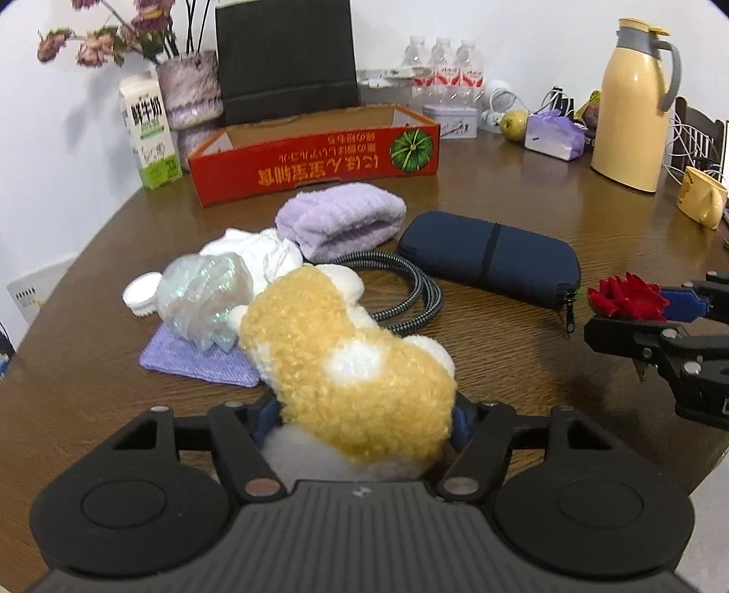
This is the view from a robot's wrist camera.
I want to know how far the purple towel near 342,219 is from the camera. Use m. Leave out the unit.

0.238

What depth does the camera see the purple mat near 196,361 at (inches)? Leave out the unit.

7.6

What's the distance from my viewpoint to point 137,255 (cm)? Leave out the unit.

33.0

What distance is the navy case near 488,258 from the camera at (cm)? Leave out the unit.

22.4

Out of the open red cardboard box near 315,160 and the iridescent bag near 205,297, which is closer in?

iridescent bag

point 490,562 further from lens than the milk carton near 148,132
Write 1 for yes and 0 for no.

0

